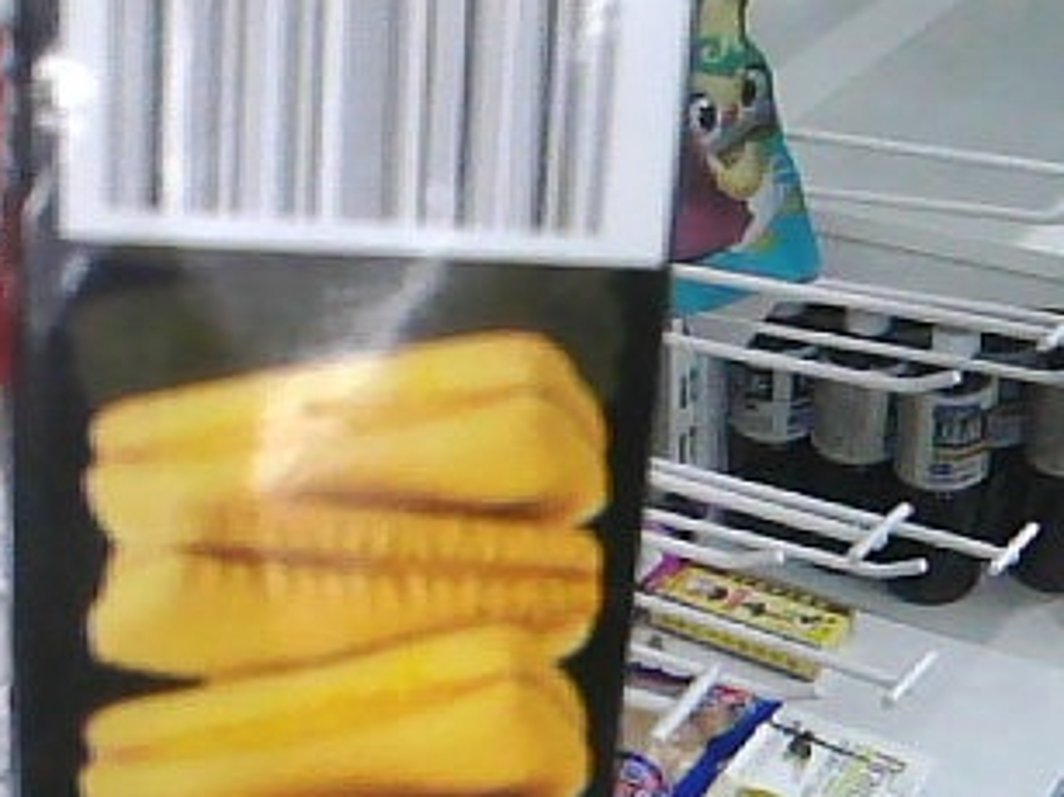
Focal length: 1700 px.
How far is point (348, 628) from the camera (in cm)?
8.8
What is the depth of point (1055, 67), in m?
1.174
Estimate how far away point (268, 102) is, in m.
0.082
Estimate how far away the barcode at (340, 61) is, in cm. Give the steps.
Physical span ≈ 3.0 cm
Edge pixels: (65, 51), (681, 75)
Span in pixels = sqrt((681 - 65)^2 + (75 - 51)^2) = 616 px
Distance = focal length * physical span / span in pixels = 1700 * 3.0 / 616 = 8.3 cm
